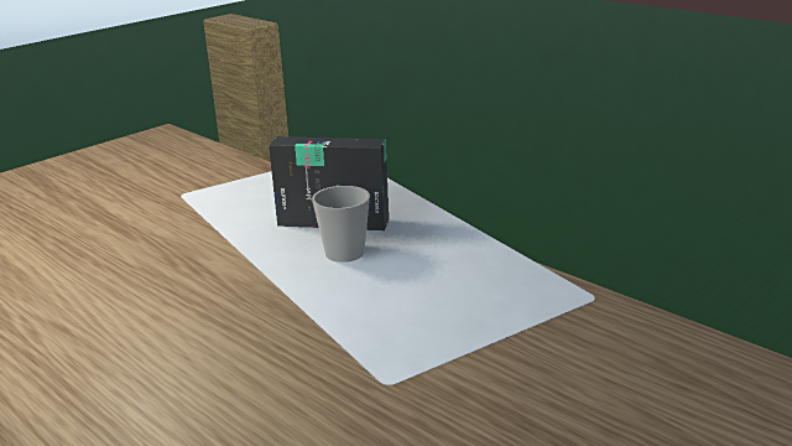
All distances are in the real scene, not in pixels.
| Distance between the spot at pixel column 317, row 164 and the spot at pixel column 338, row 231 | 12.9 centimetres |
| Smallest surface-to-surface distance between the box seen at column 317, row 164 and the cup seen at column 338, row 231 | 3.4 centimetres |
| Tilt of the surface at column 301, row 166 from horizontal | 90 degrees |
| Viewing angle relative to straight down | 64 degrees |
